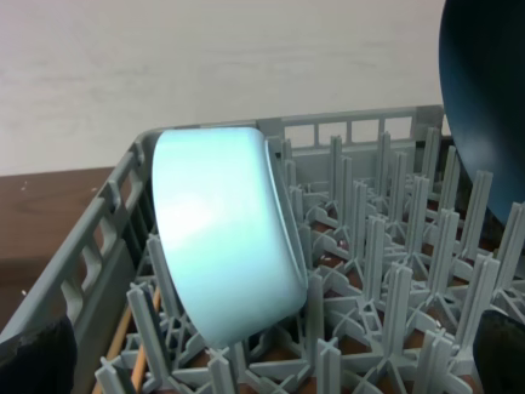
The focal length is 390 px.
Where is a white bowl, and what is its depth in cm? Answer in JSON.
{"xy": [218, 229], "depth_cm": 15.9}
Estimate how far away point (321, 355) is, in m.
0.190
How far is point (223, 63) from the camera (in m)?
0.546
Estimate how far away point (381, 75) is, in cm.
56.5
